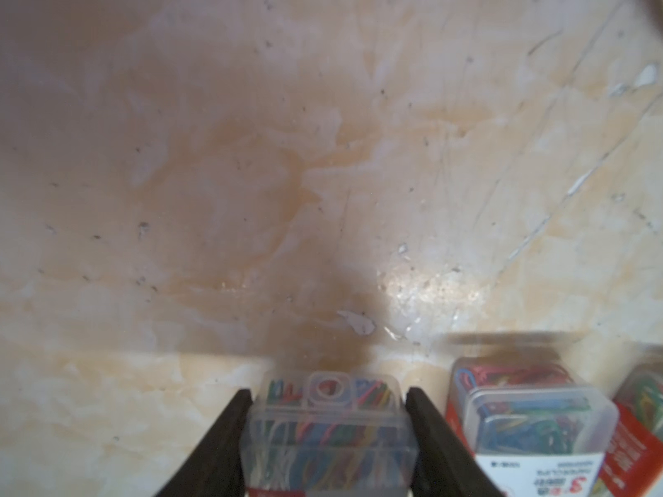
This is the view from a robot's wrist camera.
**Question:** Pixel (108, 460) is how far from the camera in mm? Tell me briefly.
**Answer:** Looks like 129 millimeters.

**Question:** Estimate the true distance between pixel (164, 284) and pixel (163, 94). In mm, please. Tell me briefly.
**Answer:** 61 millimeters or so.

**Question:** Judging from the image, how far is pixel (448, 463) from pixel (535, 258) in mm? Tell me briefly.
**Answer:** roughly 78 millimeters

**Question:** Let me know the depth of pixel (164, 284). In mm, please. Tell me briefly.
**Answer:** Roughly 103 millimeters.

**Question:** Quick one: pixel (163, 94) or pixel (535, 258), which is farther out from the camera? Tell me briefly.
**Answer:** I think pixel (535, 258).

**Question:** How far away does pixel (439, 52) sit from the point where this was shot in mm? Tell me briefly.
**Answer:** The camera is 84 millimeters from pixel (439, 52).

**Question:** At what distance from the camera does pixel (294, 439) appear in mm? Tell me briefly.
**Answer:** Approximately 77 millimeters.

**Question:** Distance from pixel (439, 52) to pixel (108, 460) in mm? Tell me briefly.
**Answer:** Estimated: 206 millimeters.

